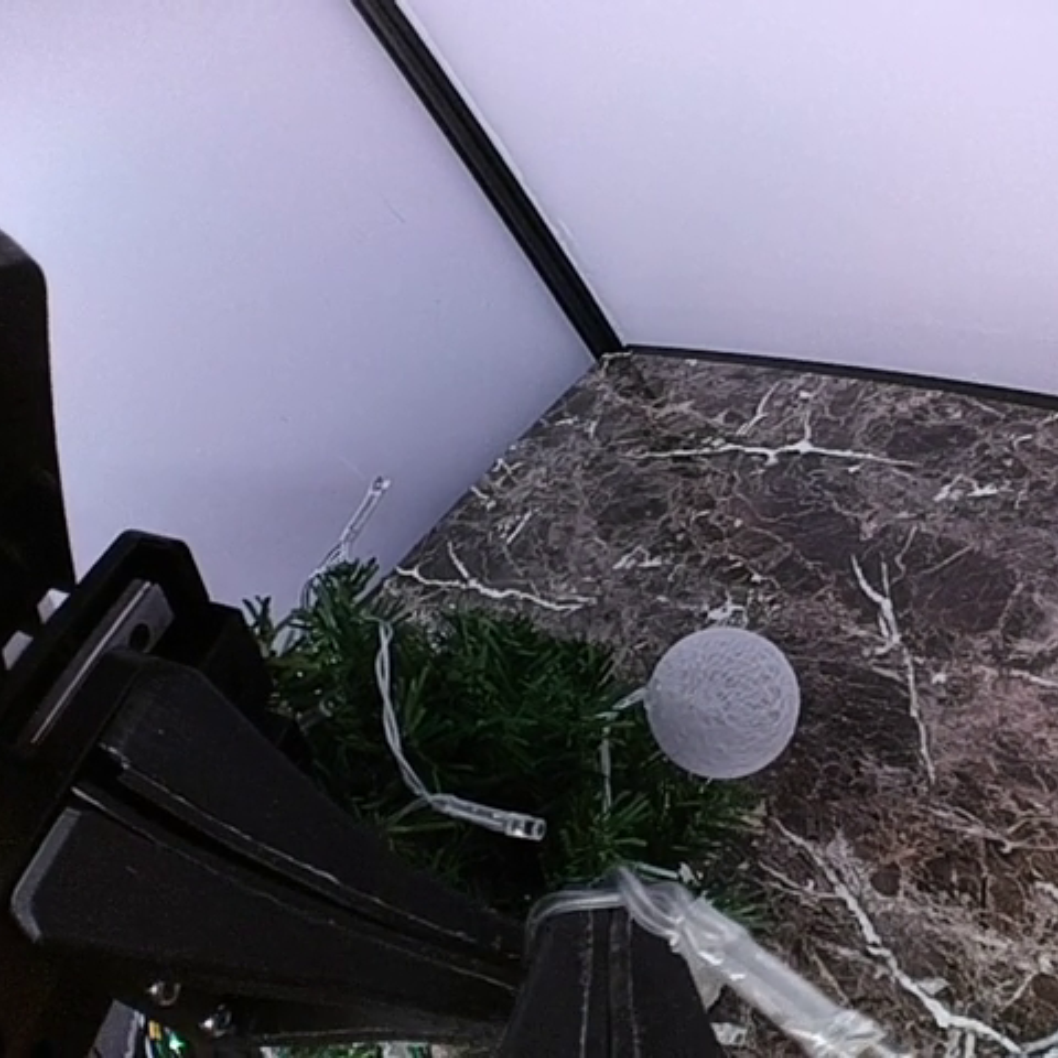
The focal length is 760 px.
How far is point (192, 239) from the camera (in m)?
0.618
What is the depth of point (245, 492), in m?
0.710
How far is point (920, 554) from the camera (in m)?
0.449
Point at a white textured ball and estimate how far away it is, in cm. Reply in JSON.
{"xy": [721, 693], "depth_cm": 23.4}
